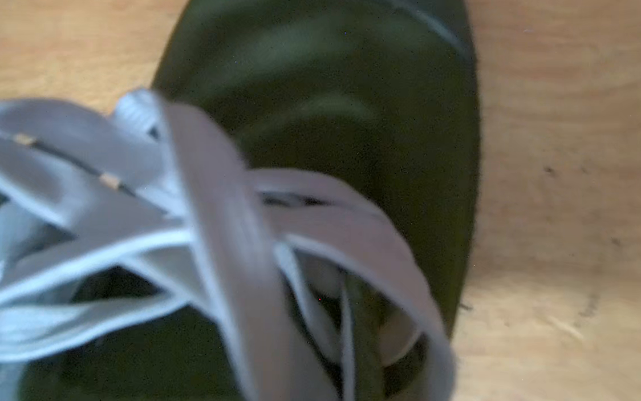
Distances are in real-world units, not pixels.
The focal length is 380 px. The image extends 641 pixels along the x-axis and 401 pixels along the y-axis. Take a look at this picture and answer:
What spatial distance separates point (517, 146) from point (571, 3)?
0.050 metres

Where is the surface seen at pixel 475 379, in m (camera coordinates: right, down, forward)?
(0.052, 0.055, 0.133)

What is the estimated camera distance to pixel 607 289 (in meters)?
0.124

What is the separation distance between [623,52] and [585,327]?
8.6 cm

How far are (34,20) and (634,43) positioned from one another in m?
0.242

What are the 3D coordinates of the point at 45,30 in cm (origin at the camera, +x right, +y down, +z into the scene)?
(-12.3, -7.1, 16.9)

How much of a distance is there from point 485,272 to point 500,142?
0.042 meters

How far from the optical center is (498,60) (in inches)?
5.12

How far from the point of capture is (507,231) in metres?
0.130

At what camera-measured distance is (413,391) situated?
7.9cm

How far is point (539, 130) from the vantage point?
0.420ft

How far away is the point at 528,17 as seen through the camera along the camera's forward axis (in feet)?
0.420

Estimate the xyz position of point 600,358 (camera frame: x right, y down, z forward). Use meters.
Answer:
(0.090, 0.047, 0.125)

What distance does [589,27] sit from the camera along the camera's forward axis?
0.408ft

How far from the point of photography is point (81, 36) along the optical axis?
16.5 centimetres

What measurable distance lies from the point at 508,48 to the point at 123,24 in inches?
6.13

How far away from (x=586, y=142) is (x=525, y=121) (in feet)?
0.067

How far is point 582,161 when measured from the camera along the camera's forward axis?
12.5 centimetres
